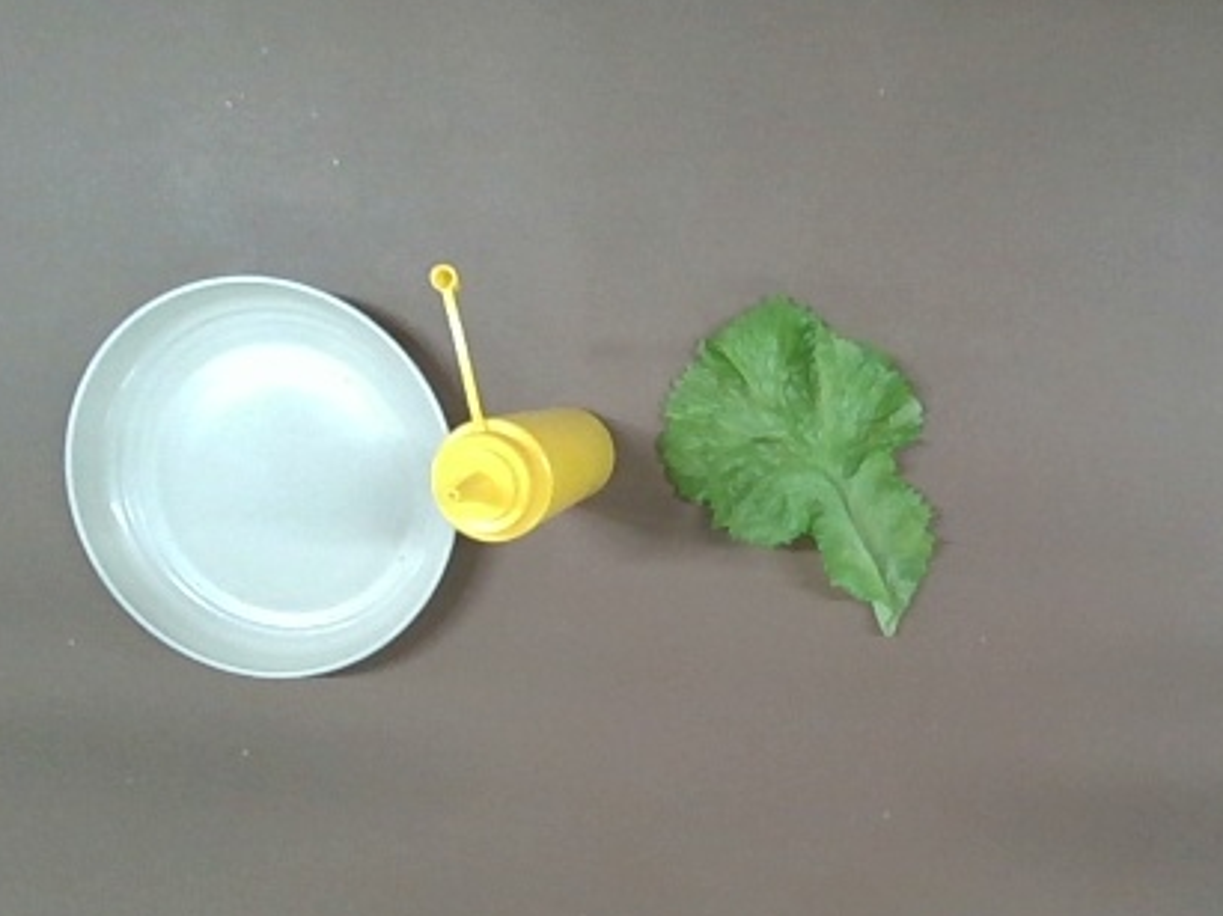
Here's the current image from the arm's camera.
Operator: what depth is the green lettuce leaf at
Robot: 559 mm
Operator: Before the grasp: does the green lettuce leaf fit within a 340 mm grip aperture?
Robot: yes
